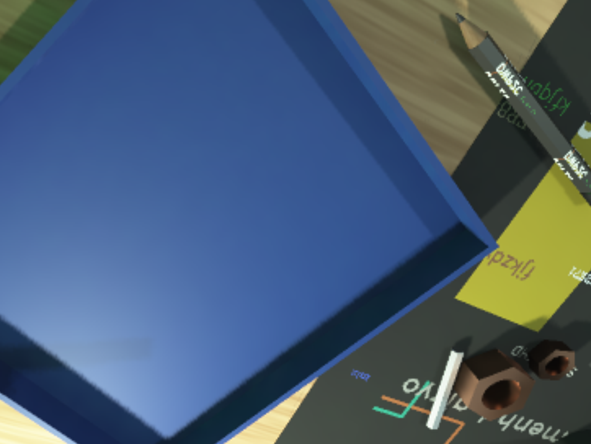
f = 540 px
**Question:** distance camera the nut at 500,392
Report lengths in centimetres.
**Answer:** 31.4 centimetres from the camera.

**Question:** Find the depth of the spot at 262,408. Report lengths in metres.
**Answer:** The depth is 0.265 metres.

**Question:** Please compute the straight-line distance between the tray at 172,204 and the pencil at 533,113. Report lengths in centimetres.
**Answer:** I'd say 15.6 centimetres.

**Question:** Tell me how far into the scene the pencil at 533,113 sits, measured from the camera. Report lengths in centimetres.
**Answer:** It's about 25.0 centimetres away.

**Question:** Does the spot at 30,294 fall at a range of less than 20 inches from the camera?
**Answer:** yes

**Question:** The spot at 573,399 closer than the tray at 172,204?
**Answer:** no

